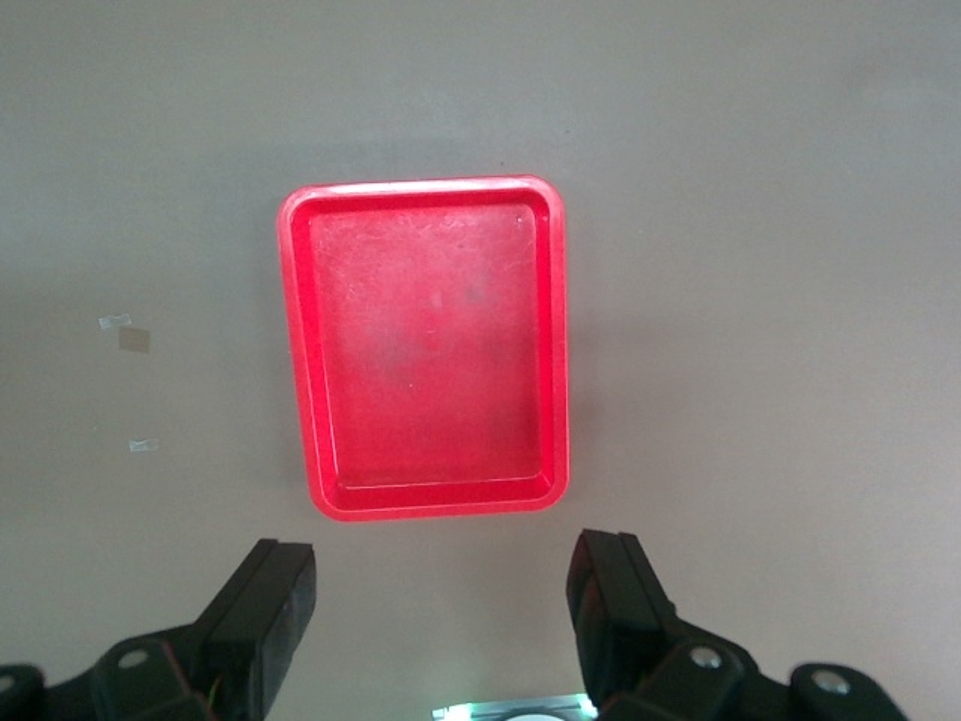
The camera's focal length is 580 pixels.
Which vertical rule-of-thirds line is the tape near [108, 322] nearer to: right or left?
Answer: left
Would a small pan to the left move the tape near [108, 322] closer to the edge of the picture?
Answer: no
